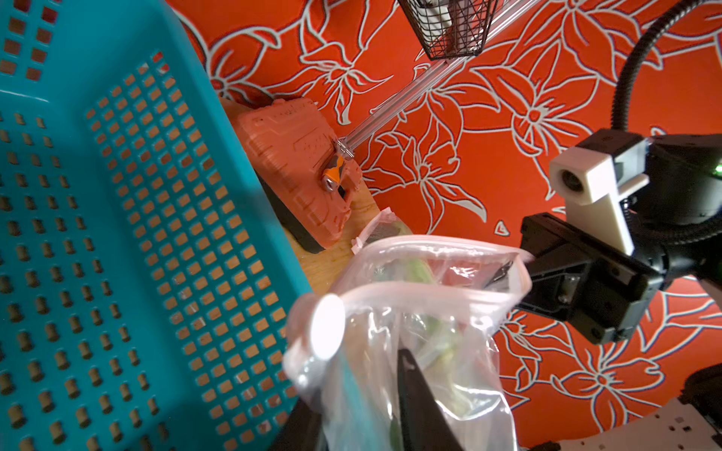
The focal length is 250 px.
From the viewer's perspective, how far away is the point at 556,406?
68.3 centimetres

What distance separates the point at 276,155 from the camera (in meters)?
0.305

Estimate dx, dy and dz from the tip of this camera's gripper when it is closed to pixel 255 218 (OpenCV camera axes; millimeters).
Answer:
(-71, -50, 68)

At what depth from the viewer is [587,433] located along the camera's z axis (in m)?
0.662

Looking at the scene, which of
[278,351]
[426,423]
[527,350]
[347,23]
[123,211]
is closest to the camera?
[426,423]

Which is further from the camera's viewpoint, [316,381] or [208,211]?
[208,211]

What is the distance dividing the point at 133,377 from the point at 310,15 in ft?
1.390

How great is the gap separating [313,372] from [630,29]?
35.09 inches

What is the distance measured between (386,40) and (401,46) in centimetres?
6.0

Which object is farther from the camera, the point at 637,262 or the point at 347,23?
the point at 347,23

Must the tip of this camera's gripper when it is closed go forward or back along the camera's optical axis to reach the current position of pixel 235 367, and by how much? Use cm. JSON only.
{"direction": "forward", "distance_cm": 6.8}

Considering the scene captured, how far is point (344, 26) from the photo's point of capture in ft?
1.350

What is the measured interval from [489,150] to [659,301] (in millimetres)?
505

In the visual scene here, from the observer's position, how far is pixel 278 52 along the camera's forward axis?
38.5 centimetres

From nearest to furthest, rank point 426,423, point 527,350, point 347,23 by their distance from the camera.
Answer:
1. point 426,423
2. point 347,23
3. point 527,350

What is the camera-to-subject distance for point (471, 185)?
707 mm

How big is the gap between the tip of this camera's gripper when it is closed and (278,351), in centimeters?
8.9

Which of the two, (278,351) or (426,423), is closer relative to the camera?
(426,423)

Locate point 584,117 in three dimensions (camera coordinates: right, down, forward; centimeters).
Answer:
(52.3, -22.5, 60.4)

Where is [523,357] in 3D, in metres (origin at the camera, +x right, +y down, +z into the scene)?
(0.439, 0.362, 0.701)

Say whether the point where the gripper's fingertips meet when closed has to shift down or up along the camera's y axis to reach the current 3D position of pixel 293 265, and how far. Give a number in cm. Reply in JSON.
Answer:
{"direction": "up", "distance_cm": 2.2}

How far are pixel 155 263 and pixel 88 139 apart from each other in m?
0.103

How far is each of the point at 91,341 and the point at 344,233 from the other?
356 millimetres

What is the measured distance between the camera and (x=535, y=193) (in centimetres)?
65.5

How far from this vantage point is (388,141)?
0.777m

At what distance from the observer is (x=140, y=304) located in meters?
0.171

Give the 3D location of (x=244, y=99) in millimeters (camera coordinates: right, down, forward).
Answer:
(-204, -188, 426)
